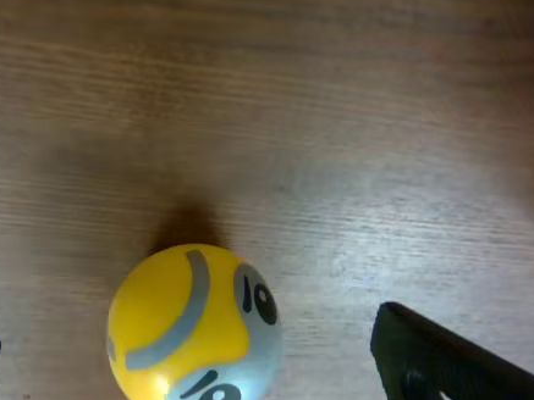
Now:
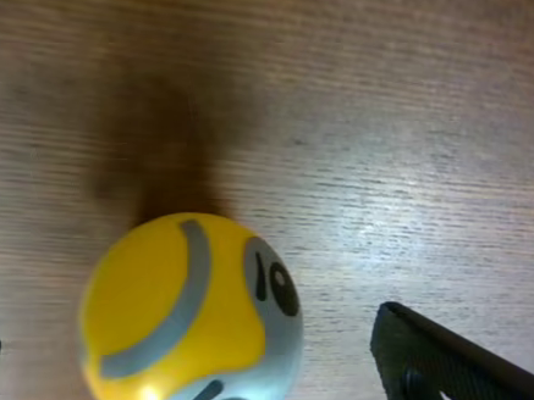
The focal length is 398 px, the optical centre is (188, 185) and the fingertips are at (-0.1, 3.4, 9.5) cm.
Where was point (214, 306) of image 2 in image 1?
[211, 315]
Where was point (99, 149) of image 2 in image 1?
[123, 193]
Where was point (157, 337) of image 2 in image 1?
[167, 338]
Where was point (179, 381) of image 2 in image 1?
[184, 371]
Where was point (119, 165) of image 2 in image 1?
[139, 205]
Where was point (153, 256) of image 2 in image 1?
[166, 278]
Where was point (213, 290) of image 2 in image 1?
[210, 304]
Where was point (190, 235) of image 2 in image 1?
[193, 262]
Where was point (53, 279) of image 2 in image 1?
[82, 296]
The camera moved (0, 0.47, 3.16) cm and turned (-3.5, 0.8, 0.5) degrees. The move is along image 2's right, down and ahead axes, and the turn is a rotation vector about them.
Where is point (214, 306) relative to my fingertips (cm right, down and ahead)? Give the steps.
Match in image 1: (211, 315)
Lens distortion: small
Without the rotation = (211, 315) rotated by (3.5, -0.8, -0.5) degrees = (206, 288)
Shift in y = 288 - 306 = -18 px
Pixels from centre = 288 - 185 = 103 px
Depth = (focal length · move down - pixels from centre · move ahead) / shift = (398 · 0.47 - 103 · 3.16) / (-18) = (187.06 - 325.48) / (-18) = -138.42 / (-18) = 7.7 cm
Right of the camera = (x - centre x) · depth / focal length = (214 - 188) · 7.7 / 398 = 0.5 cm
Down from the camera = (y - centre y) · depth / focal length = (306 - 185) · 7.7 / 398 = 2.3 cm
From the fingertips = (right, down, depth) - fingertips = (0.5, 2.3, 7.7) - (-0.1, 3.4, 9.5) = (0.6, -1.1, -1.8) cm
Between the fingers? maybe
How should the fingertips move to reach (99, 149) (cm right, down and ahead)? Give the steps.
Match in image 1: (123, 193)
Lens distortion: small
Without the rotation = (123, 193) rotated by (3.5, -0.8, -0.5) degrees = (117, 169)
Shift in y = 169 - 149 = 20 px
Pixels from centre = 169 - 185 = -16 px
Depth = (focal length · move down - pixels from centre · move ahead) / shift = (398 · 0.47 - (-16) · 3.16) / 20 = (187.06 - (-50.56)) / 20 = 237.62 / 20 = 11.9 cm
Right of the camera = (x - centre x) · depth / focal length = (99 - 188) · 11.9 / 398 = -2.7 cm
Down from the camera = (y - centre y) · depth / focal length = (149 - 185) · 11.9 / 398 = -1.1 cm
From the fingertips = (right, down, depth) - fingertips = (-2.7, -1.1, 11.9) - (-0.1, 3.4, 9.5) = (-2.6, -4.5, 2.4) cm
Between the fingers? no
